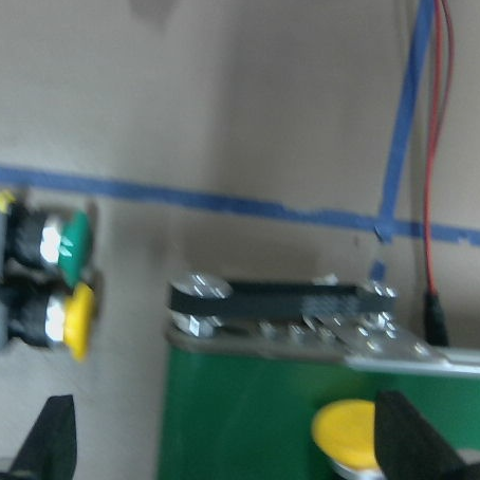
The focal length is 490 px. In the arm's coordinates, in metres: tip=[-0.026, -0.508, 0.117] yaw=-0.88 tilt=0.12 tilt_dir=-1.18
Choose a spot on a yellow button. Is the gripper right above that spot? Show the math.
Yellow button: pixel (343, 426)
Where the gripper would land: (197, 343)
Error right in the image: about 0.064 m
Error up in the image: about -0.041 m
Image right, in the arm's axes = (cos(yaw), sin(yaw)) = (cos(-0.88), sin(-0.88)) = (0.637, -0.771)
Image up, in the arm's axes = (-sin(yaw), cos(yaw)) = (0.771, 0.637)
Move = error right * image right + error up * image up = 0.064 * (0.637, -0.771) + (-0.041) * (0.771, 0.637) = (0.009, -0.075) m
Target = tip + move = (-0.026, -0.508) + (0.009, -0.075) = (-0.017, -0.583) m
Length of the move = sqrt(0.009^2 + (-0.075)^2) = 0.076 m
Lined up (within 0.02 m)? 0.076 >= 0.02, so no
